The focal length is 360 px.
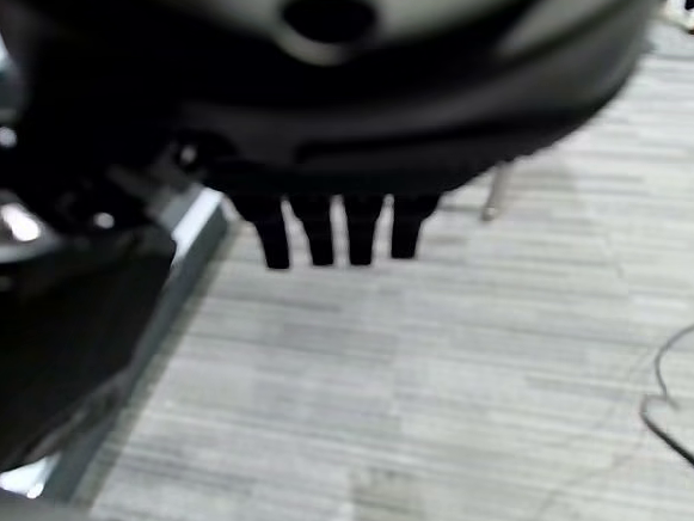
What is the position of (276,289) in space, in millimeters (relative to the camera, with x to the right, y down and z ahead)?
(-149, 63, 762)

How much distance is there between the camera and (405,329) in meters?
0.683

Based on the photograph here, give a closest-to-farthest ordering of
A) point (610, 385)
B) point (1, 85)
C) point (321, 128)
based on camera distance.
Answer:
point (321, 128) → point (1, 85) → point (610, 385)

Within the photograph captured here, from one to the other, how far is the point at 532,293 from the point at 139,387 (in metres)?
0.766

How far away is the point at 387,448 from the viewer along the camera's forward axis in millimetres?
547

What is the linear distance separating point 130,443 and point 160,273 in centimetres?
65.2

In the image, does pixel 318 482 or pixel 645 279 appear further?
pixel 645 279

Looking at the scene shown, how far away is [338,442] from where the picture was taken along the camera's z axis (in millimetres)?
558

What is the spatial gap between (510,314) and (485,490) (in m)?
0.318

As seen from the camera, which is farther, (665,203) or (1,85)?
(665,203)

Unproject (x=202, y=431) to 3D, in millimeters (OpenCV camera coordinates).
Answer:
(-235, 280, 582)

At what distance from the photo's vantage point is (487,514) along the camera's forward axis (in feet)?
1.589

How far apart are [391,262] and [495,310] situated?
0.779ft

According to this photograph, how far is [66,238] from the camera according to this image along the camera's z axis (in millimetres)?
61

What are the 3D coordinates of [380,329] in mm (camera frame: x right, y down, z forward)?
(65, 134, 686)

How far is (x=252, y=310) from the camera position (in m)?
0.732

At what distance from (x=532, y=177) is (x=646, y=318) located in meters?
0.448

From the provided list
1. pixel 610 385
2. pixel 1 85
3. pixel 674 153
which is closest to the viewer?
pixel 1 85

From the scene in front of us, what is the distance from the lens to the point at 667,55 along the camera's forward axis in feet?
4.484

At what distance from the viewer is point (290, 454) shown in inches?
21.67

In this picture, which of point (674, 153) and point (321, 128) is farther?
point (674, 153)

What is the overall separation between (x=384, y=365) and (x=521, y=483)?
0.269 m

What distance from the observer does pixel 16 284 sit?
0.182 feet
